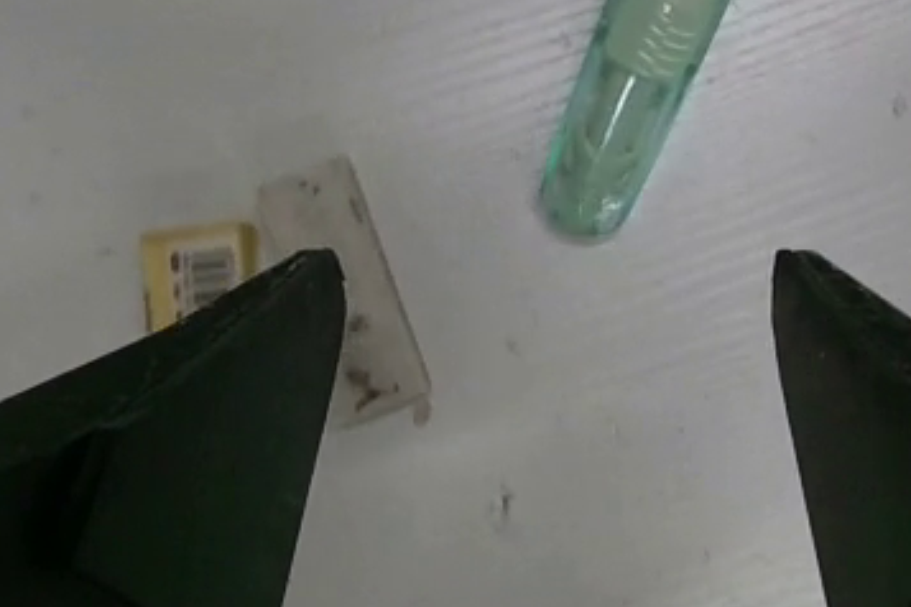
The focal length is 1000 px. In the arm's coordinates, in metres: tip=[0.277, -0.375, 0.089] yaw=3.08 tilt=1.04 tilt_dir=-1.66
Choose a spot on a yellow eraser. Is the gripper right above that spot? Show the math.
Yellow eraser: at (192, 263)
Going straight down, the gripper lands at: (545, 285)
Error right in the picture ≈ -0.074 m
Error up in the picture ≈ 0.004 m
Picture right, in the arm's axes = (cos(yaw), sin(yaw)) = (cos(3.08), sin(3.08)) = (-0.998, 0.062)
Picture up, in the arm's axes = (-sin(yaw), cos(yaw)) = (-0.062, -0.998)
Move = error right × picture right + error up × picture up = -0.074 × (-0.998, 0.062) + 0.004 × (-0.062, -0.998) = (0.074, -0.009) m
Goal = tip + move = (0.277, -0.375) + (0.074, -0.009) = (0.351, -0.384) m
Distance to move = √(0.074² + (-0.009)²) = 0.075 m
Lined up (within 0.02 m)? 0.075 ≥ 0.02, so no
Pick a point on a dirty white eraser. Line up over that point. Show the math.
Dirty white eraser: at (312, 210)
Going straight down, the gripper lands at: (545, 285)
Error right in the picture ≈ -0.050 m
Error up in the picture ≈ 0.016 m
Picture right, in the arm's axes = (cos(yaw), sin(yaw)) = (cos(3.08), sin(3.08)) = (-0.998, 0.062)
Picture up, in the arm's axes = (-sin(yaw), cos(yaw)) = (-0.062, -0.998)
Move = error right × picture right + error up × picture up = -0.050 × (-0.998, 0.062) + 0.016 × (-0.062, -0.998) = (0.049, -0.019) m
Goal = tip + move = (0.277, -0.375) + (0.049, -0.019) = (0.326, -0.394) m
Distance to move = √(0.049² + (-0.019)²) = 0.053 m
Lined up before moving (within 0.02 m)? 0.053 ≥ 0.02, so no
